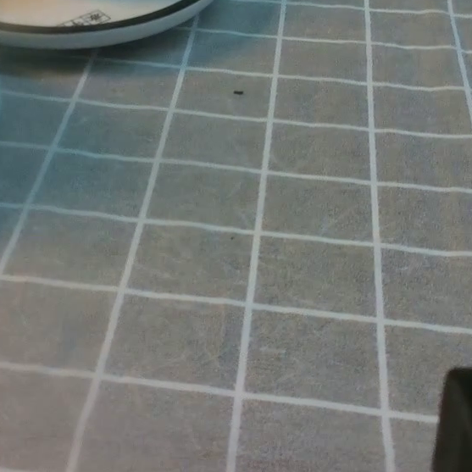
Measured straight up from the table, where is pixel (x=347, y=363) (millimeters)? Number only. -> 0
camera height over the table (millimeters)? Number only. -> 224
